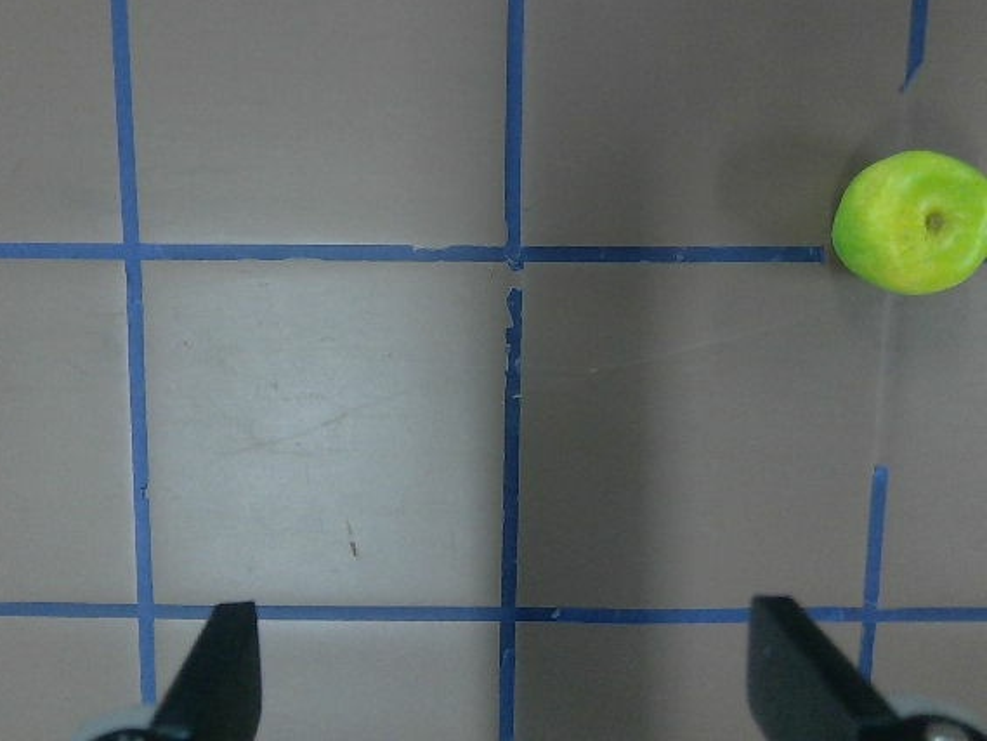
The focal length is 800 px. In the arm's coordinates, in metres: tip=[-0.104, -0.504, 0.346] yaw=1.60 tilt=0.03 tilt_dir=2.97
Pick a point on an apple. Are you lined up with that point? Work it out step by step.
Apple: pixel (911, 212)
Going straight down, the gripper lands at: (457, 369)
Offset right in the image: about 0.247 m
Offset up in the image: about 0.090 m
Image right, in the arm's axes = (cos(yaw), sin(yaw)) = (cos(1.60), sin(1.60)) = (-0.029, 1.000)
Image up, in the arm's axes = (-sin(yaw), cos(yaw)) = (-1.000, -0.029)
Move = offset right * image right + offset up * image up = 0.247 * (-0.029, 1.000) + 0.090 * (-1.000, -0.029) = (-0.097, 0.244) m
New position = tip + move = (-0.104, -0.504) + (-0.097, 0.244) = (-0.201, -0.260) m
Length of the move = sqrt((-0.097)^2 + 0.244^2) = 0.263 m
Lined up (within 0.02 m)? 0.263 >= 0.02, so no
